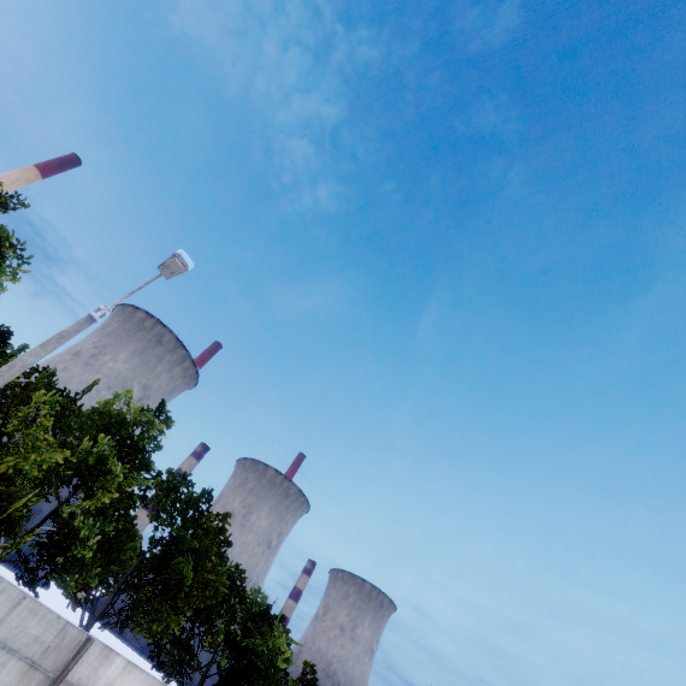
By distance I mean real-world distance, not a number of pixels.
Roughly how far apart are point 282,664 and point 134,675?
1174 cm

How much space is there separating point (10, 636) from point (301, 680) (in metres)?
17.8

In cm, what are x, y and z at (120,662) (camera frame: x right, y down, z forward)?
(-600, 860, 992)

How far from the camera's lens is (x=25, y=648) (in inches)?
334

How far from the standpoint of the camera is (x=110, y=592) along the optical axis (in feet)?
49.6

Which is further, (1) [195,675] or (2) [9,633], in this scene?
(1) [195,675]

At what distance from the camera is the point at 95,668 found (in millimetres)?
9496

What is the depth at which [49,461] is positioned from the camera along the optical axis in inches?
443

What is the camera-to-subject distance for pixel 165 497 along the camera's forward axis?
15673 millimetres

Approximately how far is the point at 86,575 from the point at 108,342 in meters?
73.8

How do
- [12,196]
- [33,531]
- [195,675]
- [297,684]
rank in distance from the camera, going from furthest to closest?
[195,675]
[297,684]
[12,196]
[33,531]

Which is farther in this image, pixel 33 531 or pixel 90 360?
pixel 90 360

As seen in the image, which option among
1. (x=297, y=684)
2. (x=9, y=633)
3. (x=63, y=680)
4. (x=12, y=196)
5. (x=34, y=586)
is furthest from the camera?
(x=297, y=684)

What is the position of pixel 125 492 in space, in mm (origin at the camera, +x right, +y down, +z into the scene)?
(-7755, 5354, 13289)

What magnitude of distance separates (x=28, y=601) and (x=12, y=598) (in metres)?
0.33

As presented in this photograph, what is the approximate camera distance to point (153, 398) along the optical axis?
77.9m

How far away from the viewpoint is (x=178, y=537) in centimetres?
1496

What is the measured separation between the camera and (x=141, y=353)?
249 ft

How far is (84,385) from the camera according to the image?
6760 centimetres

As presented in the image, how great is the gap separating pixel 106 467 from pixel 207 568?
5632 millimetres

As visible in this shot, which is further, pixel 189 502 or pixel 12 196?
pixel 189 502

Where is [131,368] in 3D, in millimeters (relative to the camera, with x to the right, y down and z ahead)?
(-41603, 5297, 74008)

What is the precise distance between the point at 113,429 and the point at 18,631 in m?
6.34
